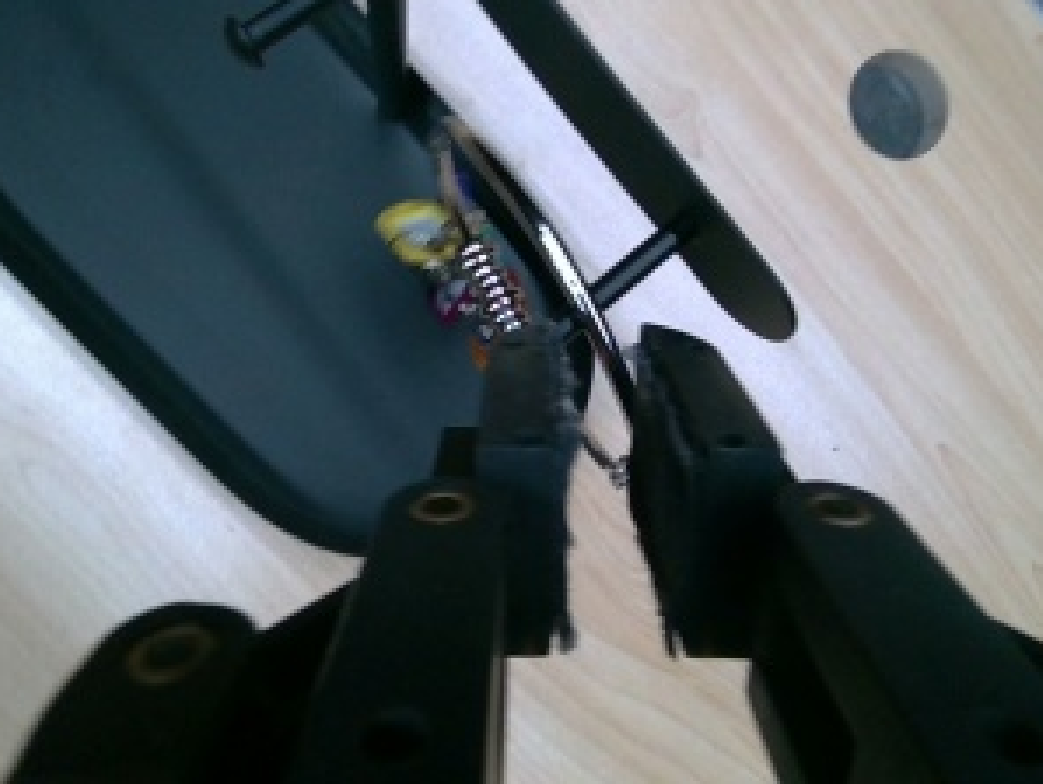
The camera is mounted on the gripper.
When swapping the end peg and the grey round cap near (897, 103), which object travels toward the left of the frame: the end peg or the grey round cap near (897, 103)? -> the grey round cap
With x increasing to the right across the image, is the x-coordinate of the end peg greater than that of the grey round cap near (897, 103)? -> no
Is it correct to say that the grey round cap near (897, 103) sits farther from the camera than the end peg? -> yes
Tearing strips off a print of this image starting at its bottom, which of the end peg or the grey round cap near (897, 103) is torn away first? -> the end peg
